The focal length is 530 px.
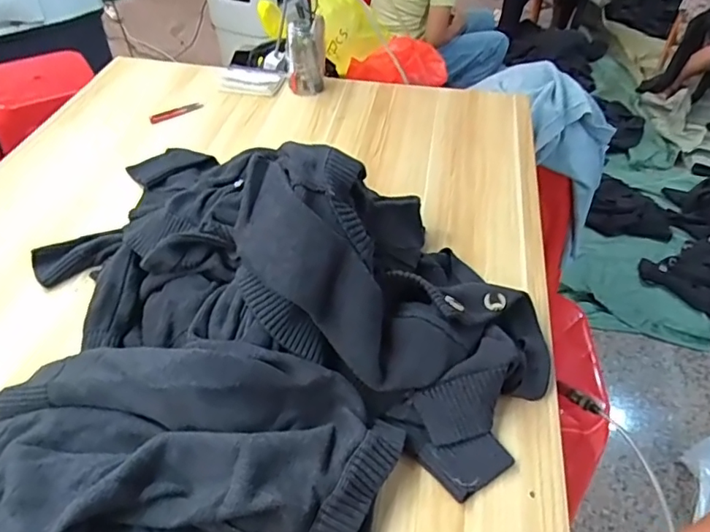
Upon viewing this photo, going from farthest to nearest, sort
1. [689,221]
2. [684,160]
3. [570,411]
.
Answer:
[684,160], [689,221], [570,411]

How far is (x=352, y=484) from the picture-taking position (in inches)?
21.15

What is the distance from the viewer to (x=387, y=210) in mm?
785

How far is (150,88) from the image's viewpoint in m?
1.241

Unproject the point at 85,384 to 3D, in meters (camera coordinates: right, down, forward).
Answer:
(-0.294, 0.129, 0.581)

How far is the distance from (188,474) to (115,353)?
0.157m

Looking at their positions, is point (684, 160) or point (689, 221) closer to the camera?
point (689, 221)

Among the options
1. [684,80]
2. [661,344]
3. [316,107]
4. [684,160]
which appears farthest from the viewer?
[684,80]

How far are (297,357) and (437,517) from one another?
0.225 meters

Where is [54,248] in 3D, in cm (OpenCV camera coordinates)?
(-45.2, -2.7, 80.2)

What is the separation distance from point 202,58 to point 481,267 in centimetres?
226.4

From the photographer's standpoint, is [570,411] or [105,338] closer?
[105,338]

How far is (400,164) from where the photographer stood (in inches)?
40.52

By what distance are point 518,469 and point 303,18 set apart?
3.085ft

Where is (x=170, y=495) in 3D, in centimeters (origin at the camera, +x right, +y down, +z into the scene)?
(-18.1, 22.5, 52.2)

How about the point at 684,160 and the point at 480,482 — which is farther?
the point at 684,160

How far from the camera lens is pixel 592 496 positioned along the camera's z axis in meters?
1.275

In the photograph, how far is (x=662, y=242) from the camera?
1.891 meters

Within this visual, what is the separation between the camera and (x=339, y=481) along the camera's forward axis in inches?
21.00

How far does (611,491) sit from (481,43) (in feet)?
5.395

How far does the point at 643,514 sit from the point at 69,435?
1254 mm

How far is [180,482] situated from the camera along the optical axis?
0.528 m

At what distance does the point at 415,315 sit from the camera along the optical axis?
0.649 meters
